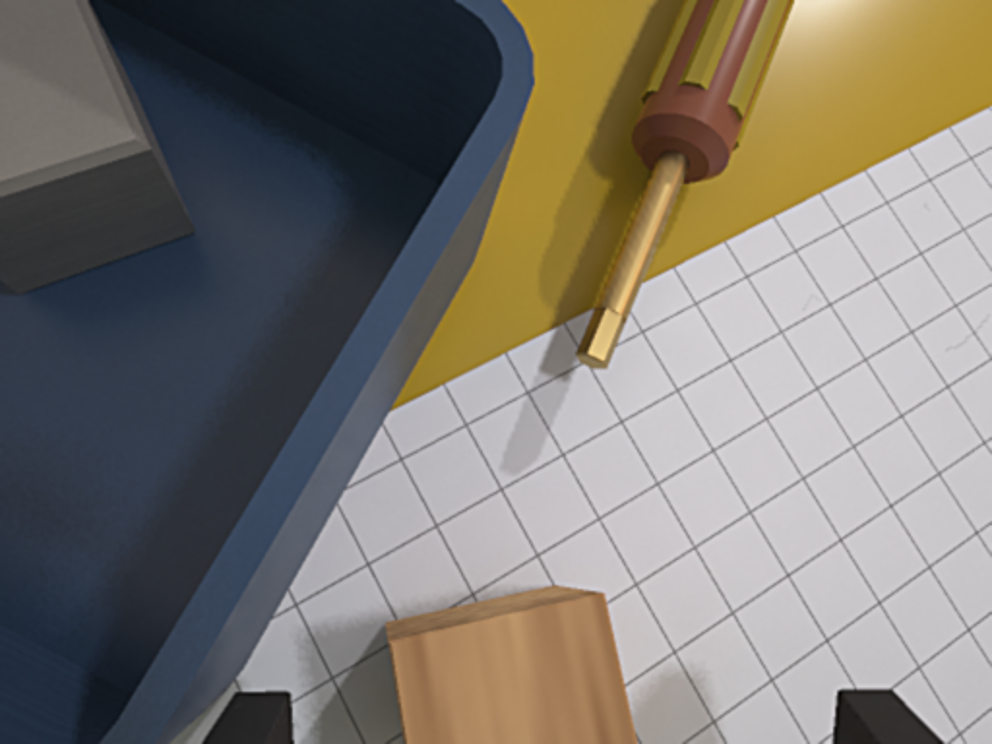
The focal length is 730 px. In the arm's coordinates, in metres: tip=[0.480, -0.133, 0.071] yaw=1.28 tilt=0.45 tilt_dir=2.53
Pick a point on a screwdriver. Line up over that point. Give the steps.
Screwdriver: pixel (686, 134)
Going straight down, the gripper lands at: (530, 710)
Offset right in the picture ~ 0.028 m
Offset up in the picture ~ 0.104 m
Picture right, in the arm's axes = (cos(yaw), sin(yaw)) = (cos(1.28), sin(1.28)) = (0.287, 0.958)
Picture up, in the arm's axes = (-sin(yaw), cos(yaw)) = (-0.958, 0.287)
Move = offset right * picture right + offset up * picture up = 0.028 * (0.287, 0.958) + 0.104 * (-0.958, 0.287) = (-0.092, 0.057) m
Goal = tip + move = (0.480, -0.133) + (-0.092, 0.057) = (0.388, -0.076) m
Distance to move = sqrt((-0.092)**2 + 0.057**2) = 0.108 m
Lined up to begin with (within 0.02 m)? 0.108 >= 0.02, so no
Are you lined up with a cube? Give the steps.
Cube: pixel (74, 150)
Going straight down, the gripper lands at: (530, 710)
Offset right in the picture ~ -0.072 m
Offset up in the picture ~ 0.082 m
Picture right, in the arm's axes = (cos(yaw), sin(yaw)) = (cos(1.28), sin(1.28)) = (0.287, 0.958)
Picture up, in the arm's axes = (-sin(yaw), cos(yaw)) = (-0.958, 0.287)
Move = offset right * picture right + offset up * picture up = -0.072 * (0.287, 0.958) + 0.082 * (-0.958, 0.287) = (-0.099, -0.045) m
Goal = tip + move = (0.480, -0.133) + (-0.099, -0.045) = (0.381, -0.178) m
Distance to move = sqrt((-0.099)**2 + (-0.045)**2) = 0.109 m
Lined up (within 0.02 m)? 0.109 >= 0.02, so no
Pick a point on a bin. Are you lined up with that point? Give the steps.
Bin: pixel (235, 340)
Going straight down, the gripper lands at: (530, 710)
Offset right in the picture ~ -0.054 m
Offset up in the picture ~ 0.064 m
Picture right, in the arm's axes = (cos(yaw), sin(yaw)) = (cos(1.28), sin(1.28)) = (0.287, 0.958)
Picture up, in the arm's axes = (-sin(yaw), cos(yaw)) = (-0.958, 0.287)
Move = offset right * picture right + offset up * picture up = -0.054 * (0.287, 0.958) + 0.064 * (-0.958, 0.287) = (-0.077, -0.033) m
Goal = tip + move = (0.480, -0.133) + (-0.077, -0.033) = (0.403, -0.166) m
Distance to move = sqrt((-0.077)**2 + (-0.033)**2) = 0.084 m
Lined up (within 0.02 m)? 0.084 >= 0.02, so no
